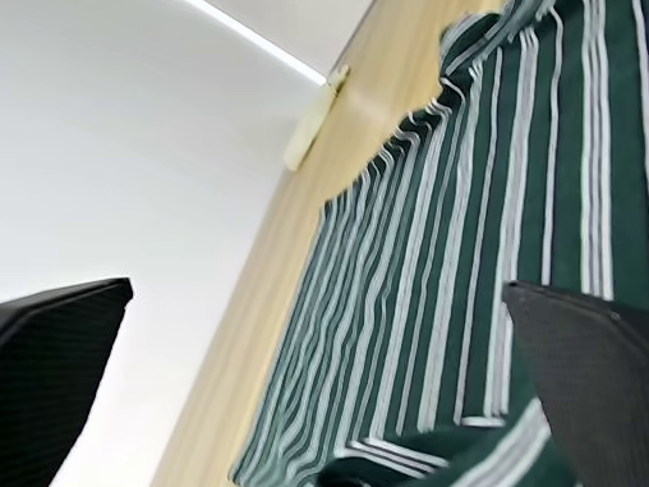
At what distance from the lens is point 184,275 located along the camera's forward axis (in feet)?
2.353

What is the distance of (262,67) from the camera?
0.916 m

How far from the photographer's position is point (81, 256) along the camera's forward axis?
25.42 inches

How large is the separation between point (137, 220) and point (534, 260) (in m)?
0.693

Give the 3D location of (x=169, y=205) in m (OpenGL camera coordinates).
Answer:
(-0.300, 0.074, -0.736)

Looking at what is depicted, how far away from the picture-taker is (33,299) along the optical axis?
0.213ft

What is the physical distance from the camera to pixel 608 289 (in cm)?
13.0

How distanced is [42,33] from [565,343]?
96.1cm

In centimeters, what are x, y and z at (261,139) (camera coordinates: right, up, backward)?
(-14.2, 23.2, -86.1)

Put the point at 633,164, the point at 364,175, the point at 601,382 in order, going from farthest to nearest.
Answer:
the point at 364,175
the point at 633,164
the point at 601,382

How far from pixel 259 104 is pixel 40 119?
0.427m

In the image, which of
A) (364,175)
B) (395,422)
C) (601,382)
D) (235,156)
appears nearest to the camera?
(601,382)

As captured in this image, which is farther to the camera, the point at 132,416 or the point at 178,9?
the point at 178,9

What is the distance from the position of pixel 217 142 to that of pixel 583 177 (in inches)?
29.77

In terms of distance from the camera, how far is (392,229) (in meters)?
0.302

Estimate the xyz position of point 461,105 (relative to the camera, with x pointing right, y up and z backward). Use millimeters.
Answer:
(98, 98, -279)

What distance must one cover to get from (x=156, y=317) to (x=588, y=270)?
67.7cm

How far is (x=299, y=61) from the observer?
98.1 cm

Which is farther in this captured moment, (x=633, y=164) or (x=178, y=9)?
(x=178, y=9)

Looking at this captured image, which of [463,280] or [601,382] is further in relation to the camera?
[463,280]

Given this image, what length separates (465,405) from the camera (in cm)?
16.4

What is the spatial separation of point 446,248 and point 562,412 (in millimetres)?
156

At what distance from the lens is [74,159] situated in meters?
0.681
